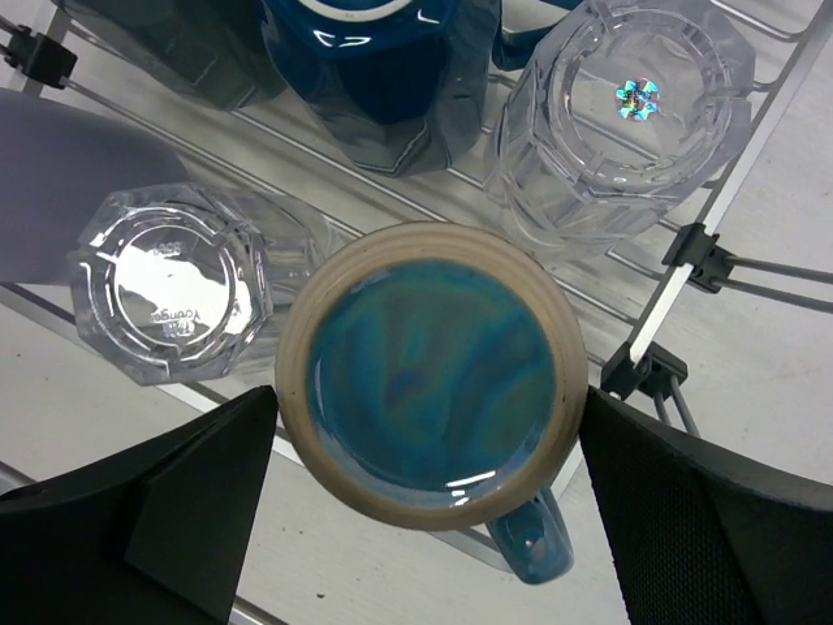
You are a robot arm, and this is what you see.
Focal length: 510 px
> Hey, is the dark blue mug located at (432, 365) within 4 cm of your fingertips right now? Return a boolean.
true
